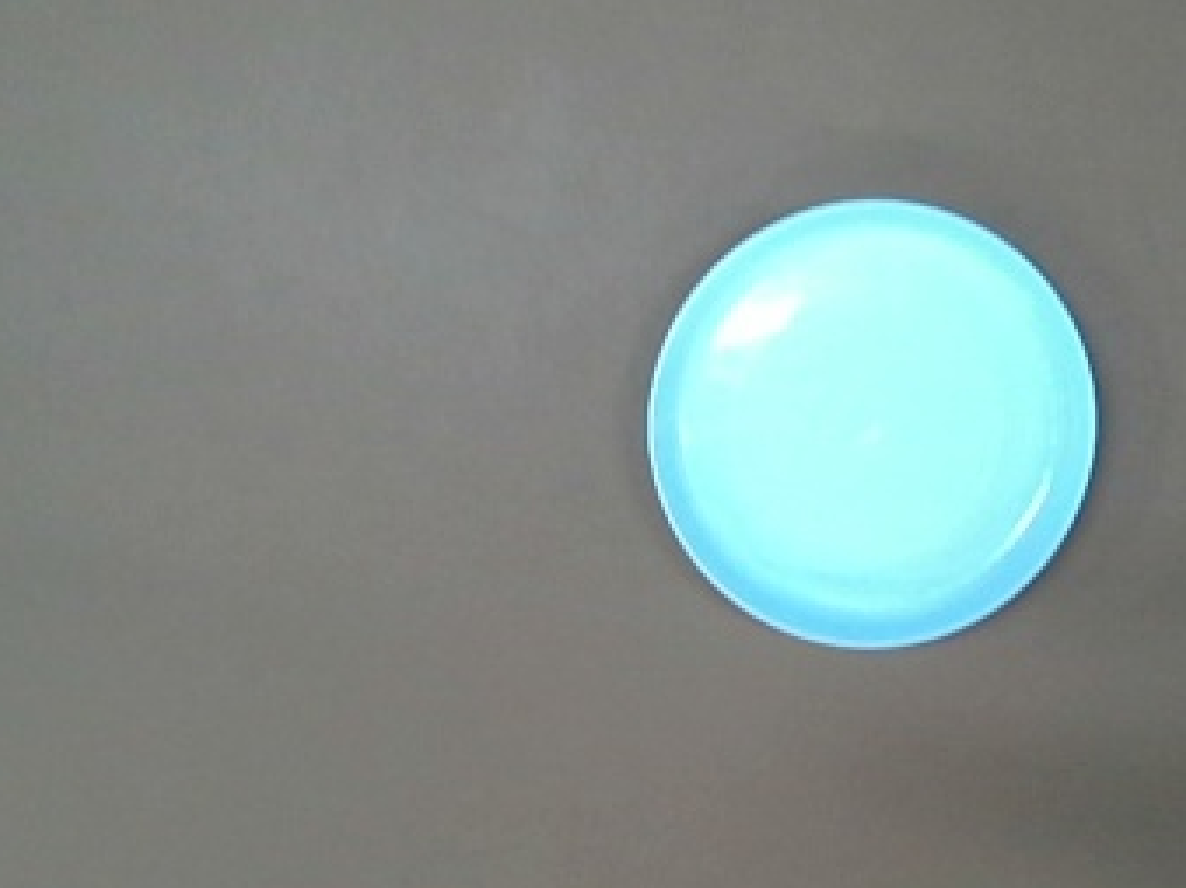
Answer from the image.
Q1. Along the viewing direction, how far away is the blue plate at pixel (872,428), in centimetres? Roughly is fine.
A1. Approx. 58 centimetres

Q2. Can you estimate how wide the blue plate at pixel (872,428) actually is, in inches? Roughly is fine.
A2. Approx. 7 inches

